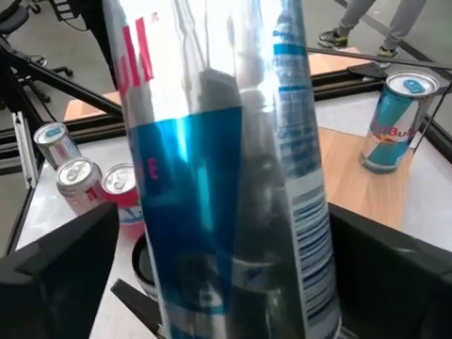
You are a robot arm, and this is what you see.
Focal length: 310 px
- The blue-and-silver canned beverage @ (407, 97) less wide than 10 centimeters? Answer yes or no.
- Yes
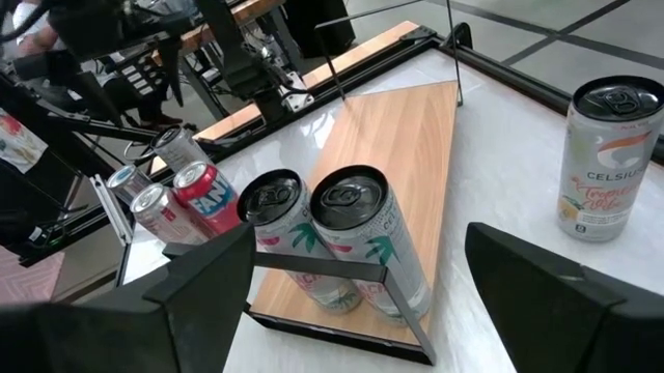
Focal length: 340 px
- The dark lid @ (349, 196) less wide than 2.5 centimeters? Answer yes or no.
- No
